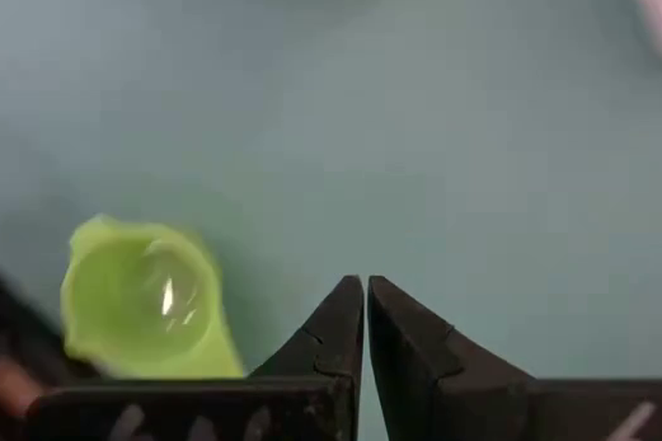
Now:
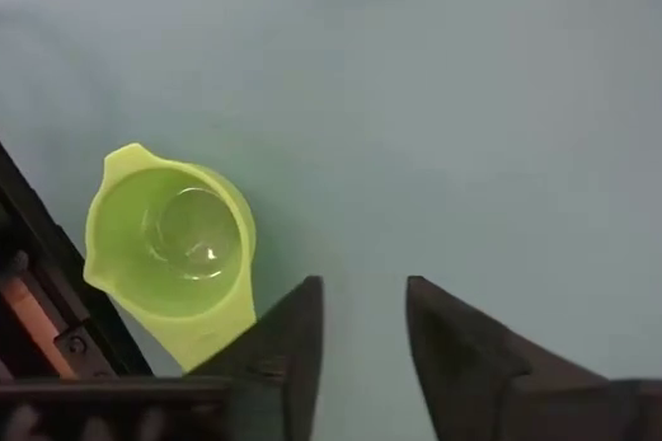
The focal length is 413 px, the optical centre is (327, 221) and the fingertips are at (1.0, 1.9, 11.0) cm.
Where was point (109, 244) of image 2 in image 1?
[87, 312]
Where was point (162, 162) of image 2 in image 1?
[123, 231]
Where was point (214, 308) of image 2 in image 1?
[195, 347]
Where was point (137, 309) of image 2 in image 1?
[125, 362]
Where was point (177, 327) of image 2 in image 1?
[165, 370]
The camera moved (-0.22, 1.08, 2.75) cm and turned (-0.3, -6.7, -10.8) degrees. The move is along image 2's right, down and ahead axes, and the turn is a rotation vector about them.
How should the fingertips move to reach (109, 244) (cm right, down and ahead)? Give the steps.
Match in image 1: (87, 312)
Lens distortion: small
Corrected for the turn = (87, 312) rotated by (0.3, 6.7, 10.8) degrees = (136, 265)
Parallax in x = 136 - 109 = 27 px
Pixels from centre = 136 - 327 = -191 px
Depth = (focal length * move right - pixels from centre * move ahead) / parallax = (413 * (-0.22) - (-191) * 2.75) / 27 = (-90.86 - (-525.25)) / 27 = 434.39 / 27 = 16.1 cm
Right of the camera = (x - centre x) * depth / focal length = (109 - 327) * 16.1 / 413 = -8.5 cm
Down from the camera = (y - centre y) * depth / focal length = (244 - 221) * 16.1 / 413 = 0.9 cm
From the fingertips = (right, down, depth) - fingertips = (-8.5, 0.9, 16.1) - (1.0, 1.9, 11.0) = (-9.5, -1.0, 5.1) cm
Would closing now pinch that exact spot? no
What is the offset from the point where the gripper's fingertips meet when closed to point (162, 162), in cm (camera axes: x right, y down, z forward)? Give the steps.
Match in image 1: (123, 231)
Lens distortion: small
Corrected for the turn = (123, 231) rotated by (0.3, 6.7, 10.8) degrees = (182, 196)
Parallax in y = 196 - 162 = 34 px
Pixels from centre = 196 - 221 = -25 px
Depth = (focal length * move down - pixels from centre * move ahead) / parallax = (413 * 1.08 - (-25) * 2.75) / 34 = (446.04 - (-68.75)) / 34 = 514.79 / 34 = 15.1 cm
Right of the camera = (x - centre x) * depth / focal length = (162 - 327) * 15.1 / 413 = -6.0 cm
Down from the camera = (y - centre y) * depth / focal length = (162 - 221) * 15.1 / 413 = -2.2 cm
From the fingertips = (right, down, depth) - fingertips = (-6.0, -2.2, 15.1) - (1.0, 1.9, 11.0) = (-7.0, -4.1, 4.1) cm
Would closing now pinch that exact spot? no
